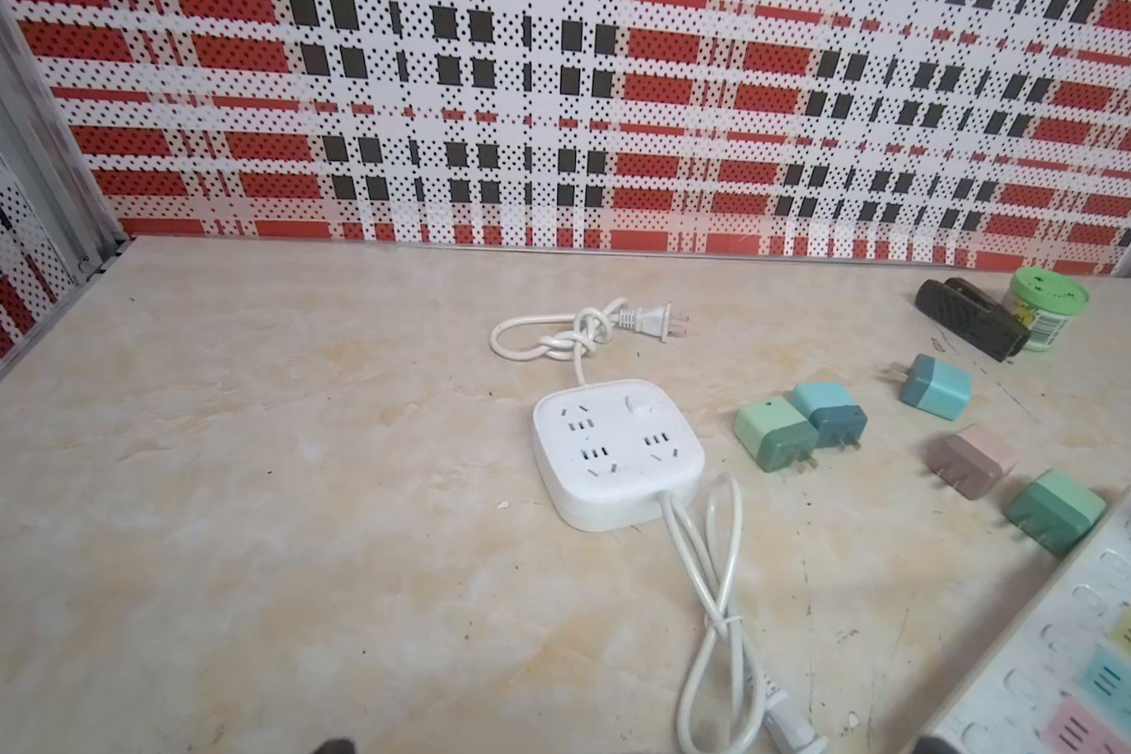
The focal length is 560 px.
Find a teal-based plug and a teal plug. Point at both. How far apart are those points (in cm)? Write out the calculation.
Teal-based plug: at (825, 402), depth ≈ 40.9 cm
Teal plug: at (935, 391), depth ≈ 44.7 cm
Gap in the image plane ≈ 10.2 cm
Depth gap = 44.7 − 40.9 = 3.8 cm
Straight-line distance = √(gap in the image plane² + depth gap²) = √(10.2² + 3.8²) = 10.9 cm
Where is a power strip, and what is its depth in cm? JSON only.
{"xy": [1072, 711], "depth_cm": 26.3}
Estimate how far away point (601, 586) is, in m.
0.313
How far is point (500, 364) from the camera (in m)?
0.439
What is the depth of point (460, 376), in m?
0.423
